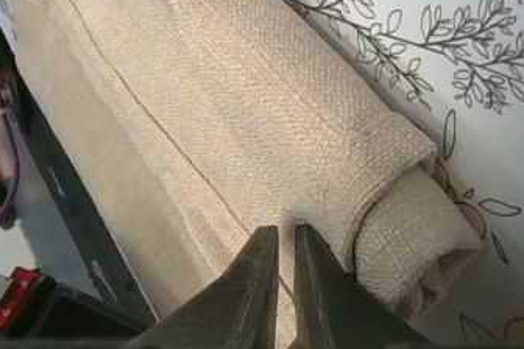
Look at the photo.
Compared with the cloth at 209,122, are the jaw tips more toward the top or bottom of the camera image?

bottom

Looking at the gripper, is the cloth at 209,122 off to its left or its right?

left

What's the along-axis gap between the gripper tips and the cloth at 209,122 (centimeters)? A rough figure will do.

3 centimeters

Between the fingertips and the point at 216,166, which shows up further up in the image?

the point at 216,166

